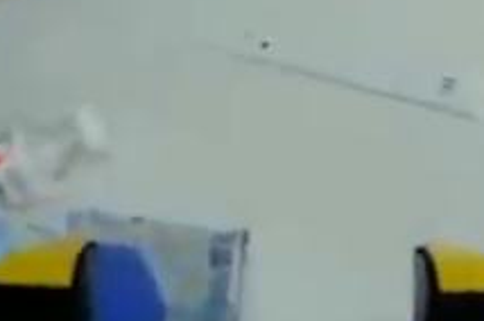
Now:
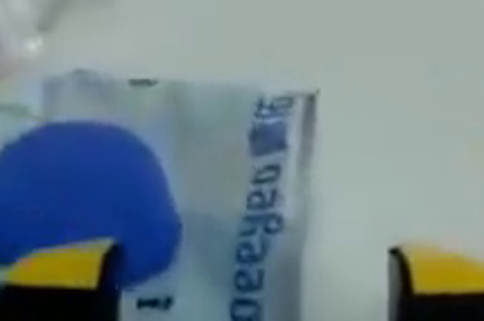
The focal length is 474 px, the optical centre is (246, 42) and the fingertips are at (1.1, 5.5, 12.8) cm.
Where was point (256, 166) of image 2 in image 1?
[214, 273]
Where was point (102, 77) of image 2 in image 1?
[108, 214]
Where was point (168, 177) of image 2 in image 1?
[157, 278]
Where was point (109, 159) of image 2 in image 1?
[117, 266]
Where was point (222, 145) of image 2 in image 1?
[192, 261]
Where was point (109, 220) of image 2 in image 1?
[116, 303]
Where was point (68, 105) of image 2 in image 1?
[85, 230]
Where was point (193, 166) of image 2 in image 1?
[173, 273]
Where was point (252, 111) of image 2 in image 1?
[210, 241]
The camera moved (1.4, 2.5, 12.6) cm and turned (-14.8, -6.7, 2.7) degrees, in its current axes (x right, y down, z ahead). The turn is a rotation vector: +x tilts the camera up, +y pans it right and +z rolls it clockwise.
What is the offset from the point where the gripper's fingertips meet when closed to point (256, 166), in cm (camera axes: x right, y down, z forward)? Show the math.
Match in image 1: (214, 273)
Lens distortion: too large to triangulate
Estimated depth ≈ 16.6 cm
Right of the camera = (x - centre x) × depth / focal length = (256 - 246) × 16.6 / 474 = 0.4 cm
Down from the camera = (y - centre y) × depth / focal length = (166 - 42) × 16.6 / 474 = 4.3 cm
Offset = (right, down, depth) - fingertips = (0.4, 4.3, 16.6) - (1.1, 5.5, 12.8) = (-0.7, -1.2, 3.8) cm
Is that point where the fingertips would close? no
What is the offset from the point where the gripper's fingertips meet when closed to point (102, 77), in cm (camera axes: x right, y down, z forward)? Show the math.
Match in image 1: (108, 214)
Lens distortion: too large to triangulate
Estimated depth ≈ 22.0 cm
Right of the camera ≈ -6.9 cm
Down from the camera ≈ 1.7 cm
Offset = (right, down, depth) - fingertips = (-6.9, 1.7, 22.0) - (1.1, 5.5, 12.8) = (-8.0, -3.8, 9.2) cm
Is that point where the fingertips would close? no
